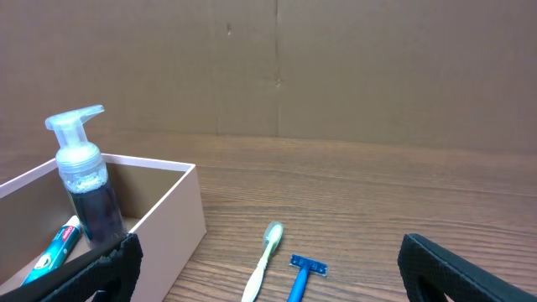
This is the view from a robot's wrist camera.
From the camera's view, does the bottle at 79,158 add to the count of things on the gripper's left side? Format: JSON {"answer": "yes"}
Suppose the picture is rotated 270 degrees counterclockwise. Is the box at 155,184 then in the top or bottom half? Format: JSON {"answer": "top"}
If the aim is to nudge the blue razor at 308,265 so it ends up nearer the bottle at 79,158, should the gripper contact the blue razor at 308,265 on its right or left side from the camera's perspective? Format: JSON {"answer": "right"}
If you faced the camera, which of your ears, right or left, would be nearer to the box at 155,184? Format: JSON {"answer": "right"}
